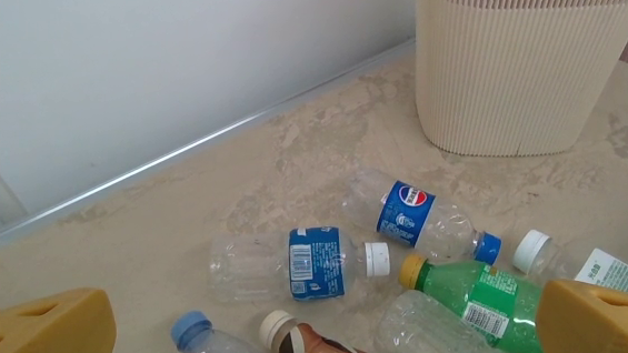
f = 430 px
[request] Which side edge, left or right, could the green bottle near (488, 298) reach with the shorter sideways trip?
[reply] right
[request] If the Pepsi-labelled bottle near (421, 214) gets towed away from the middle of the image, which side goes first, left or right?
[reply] right
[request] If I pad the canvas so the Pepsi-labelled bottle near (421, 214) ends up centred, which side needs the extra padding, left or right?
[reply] right
